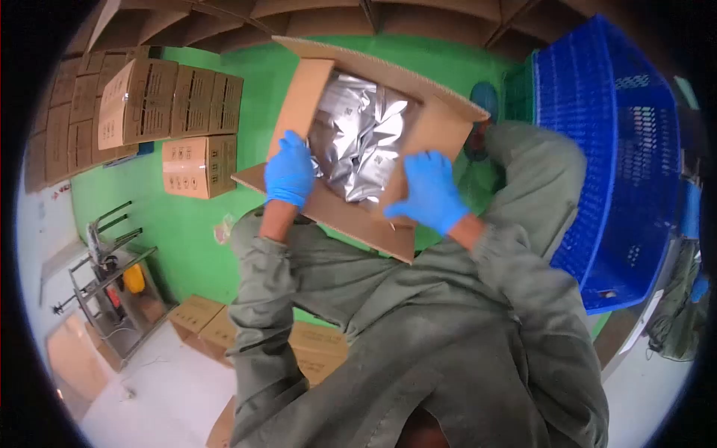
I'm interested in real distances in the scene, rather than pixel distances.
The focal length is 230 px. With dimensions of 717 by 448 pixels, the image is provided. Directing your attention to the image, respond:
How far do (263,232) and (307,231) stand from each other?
0.113 meters

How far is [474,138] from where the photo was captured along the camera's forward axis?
658 millimetres

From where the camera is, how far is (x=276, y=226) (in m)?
0.321

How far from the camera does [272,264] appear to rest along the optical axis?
0.984ft

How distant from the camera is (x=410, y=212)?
0.358 m

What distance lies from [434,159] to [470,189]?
0.451m

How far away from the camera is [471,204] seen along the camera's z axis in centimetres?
72.8

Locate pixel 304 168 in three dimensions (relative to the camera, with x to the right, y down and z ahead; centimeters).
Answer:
(-9.8, -9.1, 33.6)

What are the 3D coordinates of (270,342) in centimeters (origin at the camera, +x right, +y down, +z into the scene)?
(-14.0, 16.4, 27.9)

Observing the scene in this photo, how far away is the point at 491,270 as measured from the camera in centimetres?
27.8

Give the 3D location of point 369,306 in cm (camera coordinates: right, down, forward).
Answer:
(0.3, 14.5, 40.4)

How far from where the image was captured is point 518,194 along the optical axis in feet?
1.058

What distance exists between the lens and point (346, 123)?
16.74 inches

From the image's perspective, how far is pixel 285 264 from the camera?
0.314 meters

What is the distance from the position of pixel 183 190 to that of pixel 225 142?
26.9 cm
